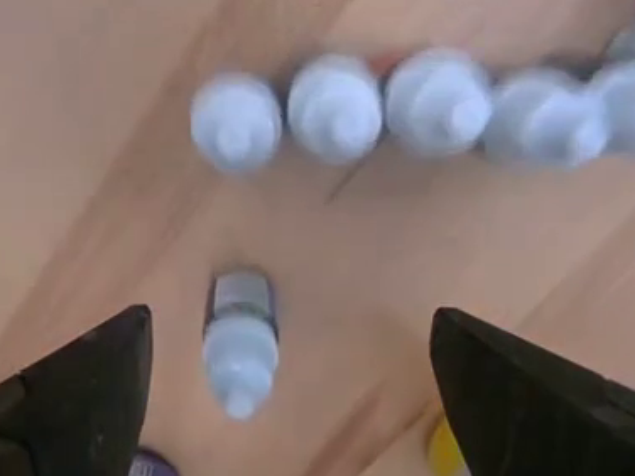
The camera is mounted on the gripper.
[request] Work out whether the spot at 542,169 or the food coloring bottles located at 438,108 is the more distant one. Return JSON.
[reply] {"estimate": "spot at 542,169"}
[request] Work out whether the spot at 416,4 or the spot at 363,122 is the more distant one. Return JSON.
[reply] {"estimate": "spot at 416,4"}
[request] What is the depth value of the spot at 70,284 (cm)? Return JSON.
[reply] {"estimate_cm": 14.4}
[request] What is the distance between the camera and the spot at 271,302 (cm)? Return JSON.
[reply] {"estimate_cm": 14.1}
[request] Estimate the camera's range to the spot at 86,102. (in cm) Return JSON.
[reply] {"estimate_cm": 12.8}
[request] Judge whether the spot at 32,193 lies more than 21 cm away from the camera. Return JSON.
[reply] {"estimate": false}
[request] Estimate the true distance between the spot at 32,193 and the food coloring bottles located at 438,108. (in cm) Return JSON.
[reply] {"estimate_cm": 10.1}
